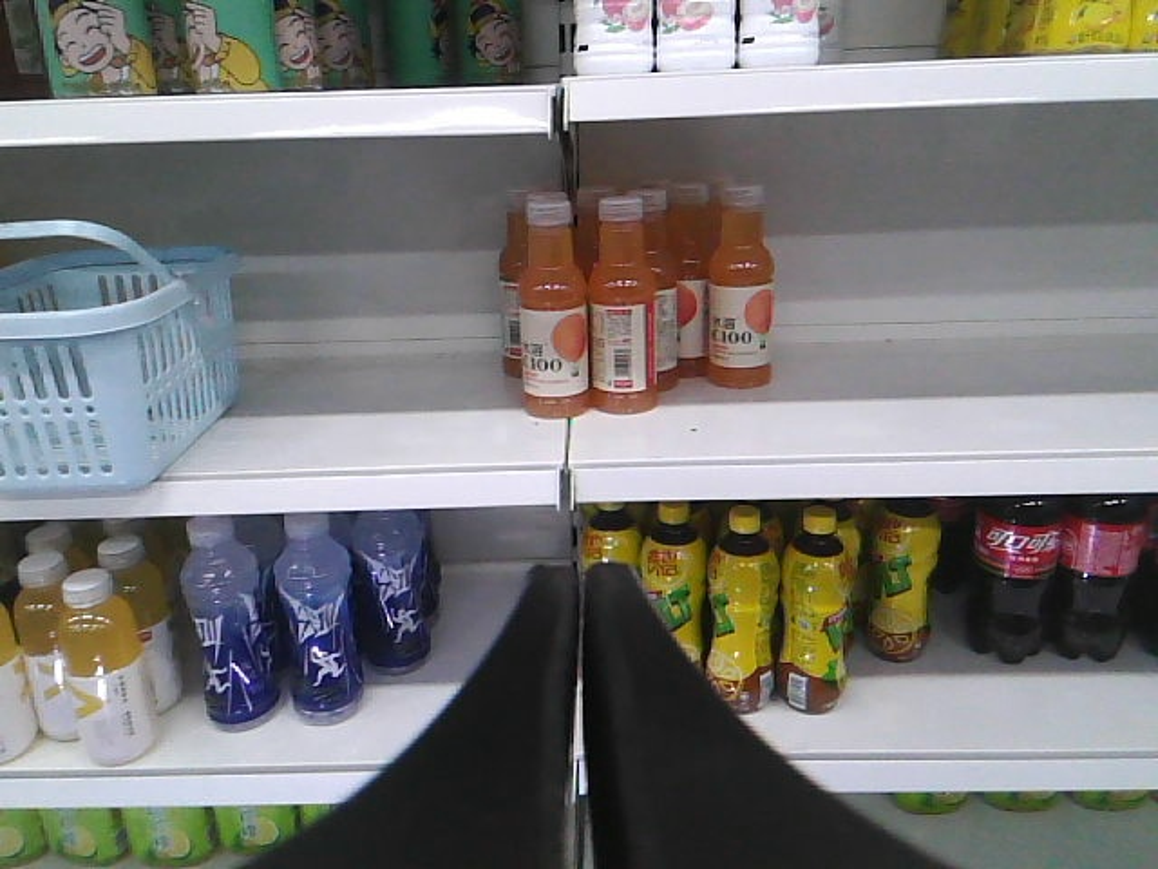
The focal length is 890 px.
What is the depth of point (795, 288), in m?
1.039
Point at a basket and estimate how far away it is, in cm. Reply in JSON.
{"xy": [118, 353], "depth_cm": 67.7}
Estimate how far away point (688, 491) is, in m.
0.738
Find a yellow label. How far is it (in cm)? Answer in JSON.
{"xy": [815, 580], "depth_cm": 83.7}
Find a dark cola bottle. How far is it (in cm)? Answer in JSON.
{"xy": [1019, 529], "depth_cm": 89.8}
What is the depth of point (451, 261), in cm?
103.8
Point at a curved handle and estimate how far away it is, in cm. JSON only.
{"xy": [62, 227], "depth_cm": 65.3}
